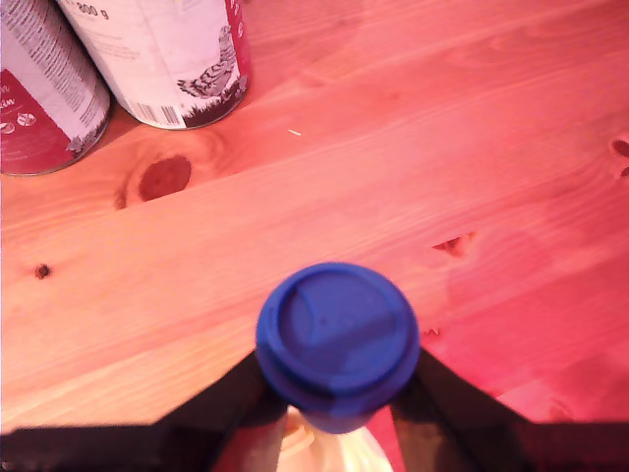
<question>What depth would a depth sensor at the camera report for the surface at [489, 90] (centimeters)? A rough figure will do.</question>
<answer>32 cm</answer>
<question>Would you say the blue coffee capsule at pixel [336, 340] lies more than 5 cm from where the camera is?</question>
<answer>Yep</answer>
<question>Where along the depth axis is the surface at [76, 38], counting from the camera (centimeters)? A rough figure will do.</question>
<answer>25 cm</answer>
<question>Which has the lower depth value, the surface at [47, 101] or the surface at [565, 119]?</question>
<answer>The surface at [47, 101]</answer>
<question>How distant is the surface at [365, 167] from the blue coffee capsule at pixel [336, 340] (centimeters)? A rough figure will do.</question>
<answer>22 cm</answer>
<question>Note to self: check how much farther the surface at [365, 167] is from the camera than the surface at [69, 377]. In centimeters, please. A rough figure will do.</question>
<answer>5 cm</answer>
